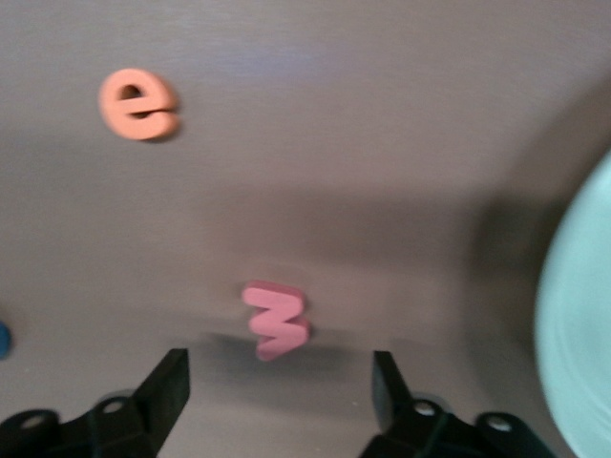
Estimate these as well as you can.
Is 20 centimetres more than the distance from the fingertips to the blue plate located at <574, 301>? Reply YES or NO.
YES
